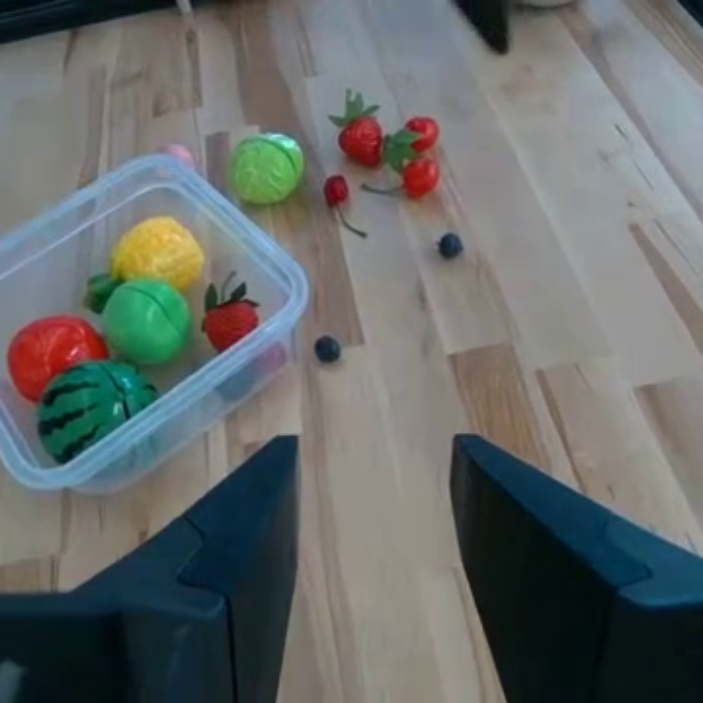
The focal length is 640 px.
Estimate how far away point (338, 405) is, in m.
0.360
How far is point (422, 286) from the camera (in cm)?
40.0
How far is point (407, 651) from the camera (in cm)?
28.5
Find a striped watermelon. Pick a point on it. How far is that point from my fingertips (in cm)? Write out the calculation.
Where the fingertips would meet: at (381, 463), depth: about 10.9 cm
Striped watermelon: at (100, 391), depth: about 31.1 cm
Forward = object depth - fingertip depth = 31.1 - 10.9 = 20.2 cm
Right of the fingertips: about -11.8 cm
Down from the fingertips: about -0.1 cm
Straight-line distance = sqrt(forward^2 + right^2 + down^2) = sqrt(20.2^2 + (-11.8)^2 + (-0.1)^2) = 23.4 cm
